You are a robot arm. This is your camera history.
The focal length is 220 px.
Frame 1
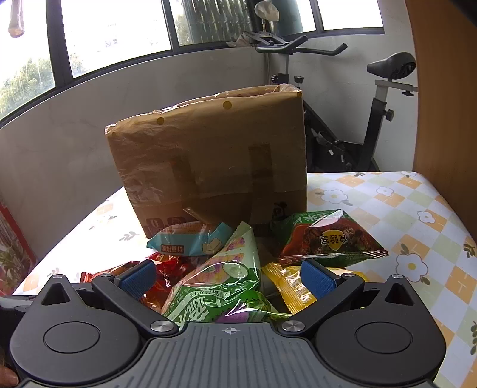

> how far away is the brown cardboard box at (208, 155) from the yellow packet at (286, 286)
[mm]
203 mm
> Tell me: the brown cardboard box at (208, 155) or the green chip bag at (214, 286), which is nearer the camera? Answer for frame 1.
the green chip bag
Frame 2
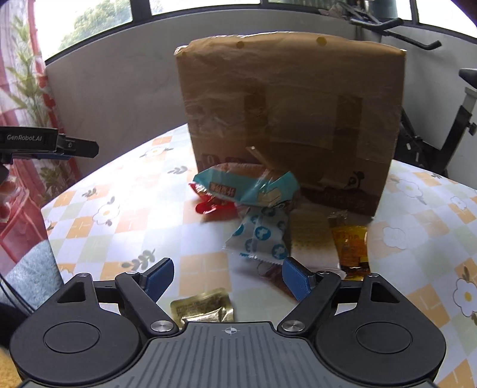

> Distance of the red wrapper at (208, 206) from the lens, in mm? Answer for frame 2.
321 mm
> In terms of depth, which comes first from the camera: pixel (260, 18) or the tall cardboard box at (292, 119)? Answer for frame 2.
the tall cardboard box at (292, 119)
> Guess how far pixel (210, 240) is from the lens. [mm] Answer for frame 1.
289 mm
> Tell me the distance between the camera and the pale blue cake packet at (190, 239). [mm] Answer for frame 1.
301 mm
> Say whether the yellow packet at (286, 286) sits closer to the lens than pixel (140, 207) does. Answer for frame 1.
yep
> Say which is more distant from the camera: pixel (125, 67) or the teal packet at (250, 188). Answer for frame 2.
pixel (125, 67)
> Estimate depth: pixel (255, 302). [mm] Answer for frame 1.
170 mm
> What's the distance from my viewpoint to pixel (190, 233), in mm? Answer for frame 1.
302 mm
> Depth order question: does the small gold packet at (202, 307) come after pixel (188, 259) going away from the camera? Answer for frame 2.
nope
